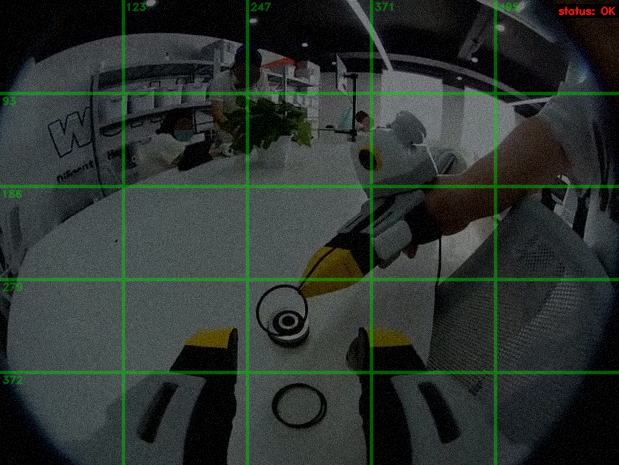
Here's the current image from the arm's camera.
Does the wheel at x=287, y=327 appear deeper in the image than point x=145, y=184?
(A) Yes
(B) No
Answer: B
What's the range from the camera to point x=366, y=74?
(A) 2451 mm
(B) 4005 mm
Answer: B
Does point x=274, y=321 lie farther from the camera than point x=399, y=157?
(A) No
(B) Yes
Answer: B
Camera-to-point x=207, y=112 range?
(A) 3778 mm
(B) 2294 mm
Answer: B
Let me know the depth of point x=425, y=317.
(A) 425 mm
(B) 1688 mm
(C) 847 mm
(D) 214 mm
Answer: D
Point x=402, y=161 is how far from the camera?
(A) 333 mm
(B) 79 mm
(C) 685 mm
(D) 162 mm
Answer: D
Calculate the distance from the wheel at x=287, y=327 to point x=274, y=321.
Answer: 17 mm
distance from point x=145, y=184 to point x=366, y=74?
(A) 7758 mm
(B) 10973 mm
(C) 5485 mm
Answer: C
